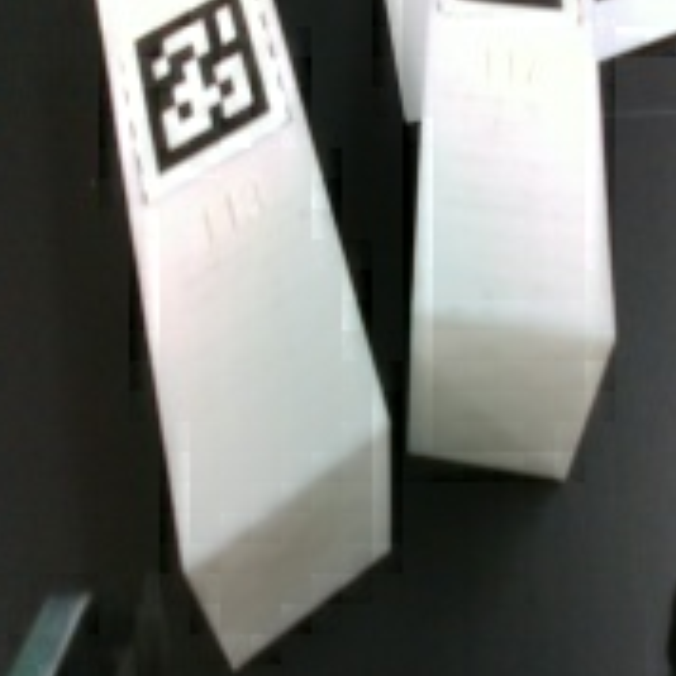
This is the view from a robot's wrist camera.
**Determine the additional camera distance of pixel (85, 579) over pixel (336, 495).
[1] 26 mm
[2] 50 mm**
1

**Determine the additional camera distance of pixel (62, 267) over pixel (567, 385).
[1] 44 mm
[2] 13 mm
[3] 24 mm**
1

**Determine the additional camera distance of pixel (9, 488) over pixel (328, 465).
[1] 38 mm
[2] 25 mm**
1

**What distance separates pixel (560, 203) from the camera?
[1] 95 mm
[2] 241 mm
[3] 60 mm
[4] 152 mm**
1

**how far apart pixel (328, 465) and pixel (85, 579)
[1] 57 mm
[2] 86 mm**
1

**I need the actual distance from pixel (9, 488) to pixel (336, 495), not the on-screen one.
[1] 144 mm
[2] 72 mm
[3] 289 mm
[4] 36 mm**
2

